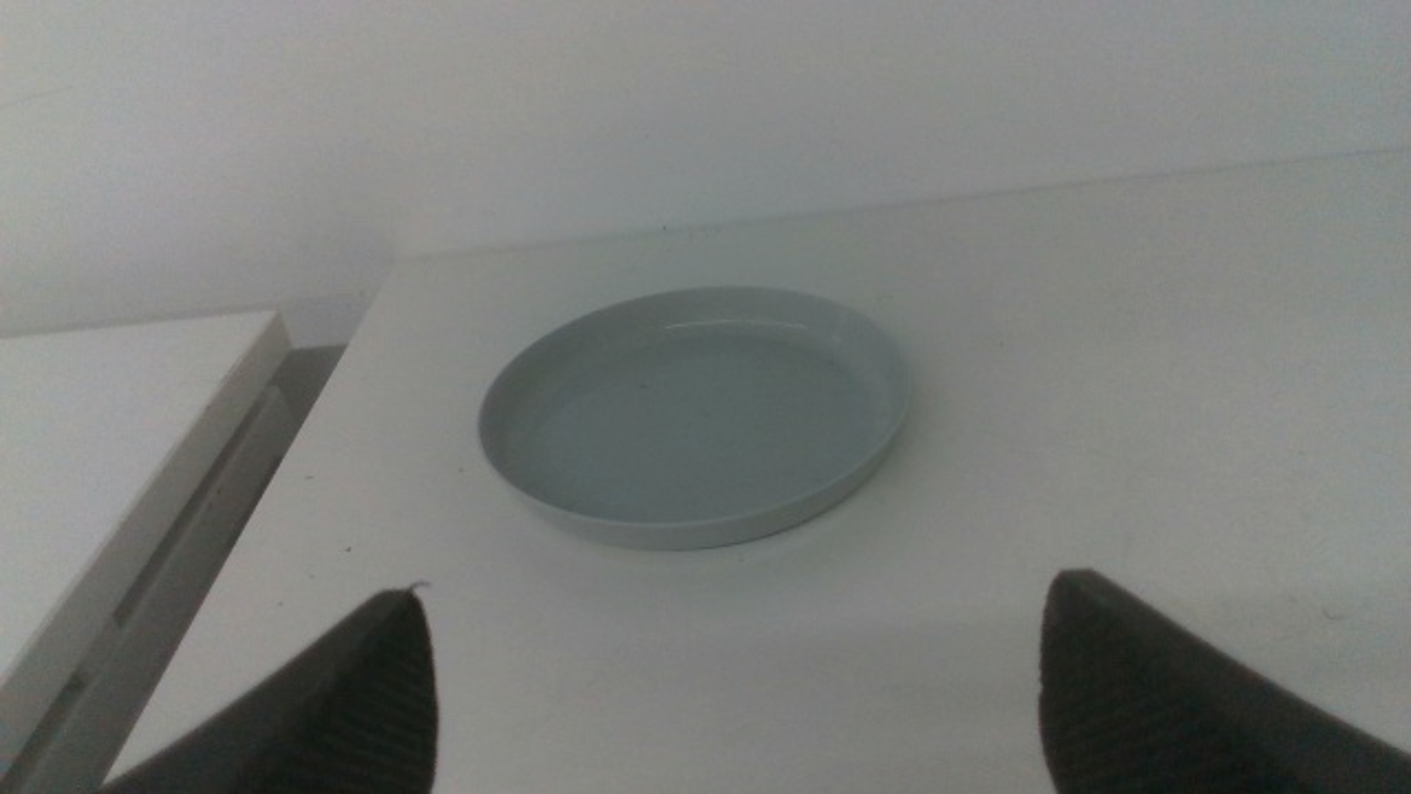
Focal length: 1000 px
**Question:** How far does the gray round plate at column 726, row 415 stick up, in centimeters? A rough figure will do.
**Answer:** 2 cm

